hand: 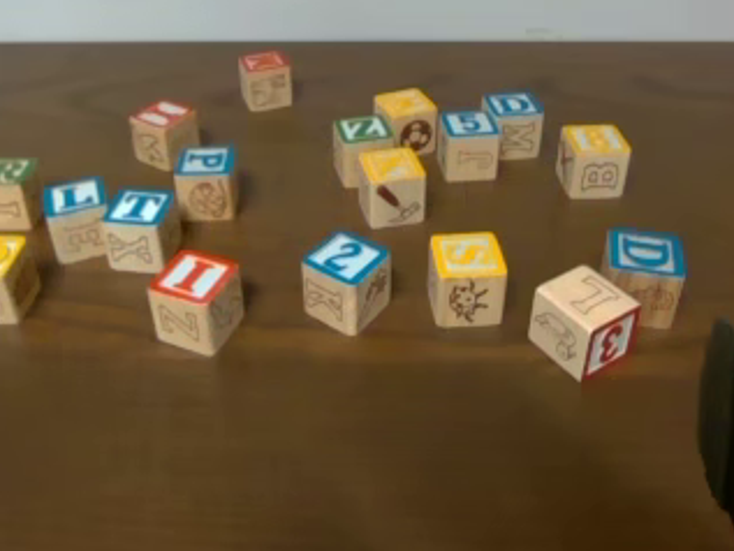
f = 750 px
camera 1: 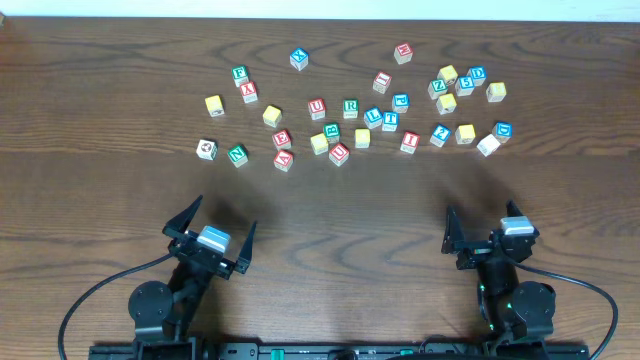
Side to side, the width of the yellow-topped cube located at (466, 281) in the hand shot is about 3.3 centimetres.
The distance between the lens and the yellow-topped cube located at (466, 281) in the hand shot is 32.2 centimetres.
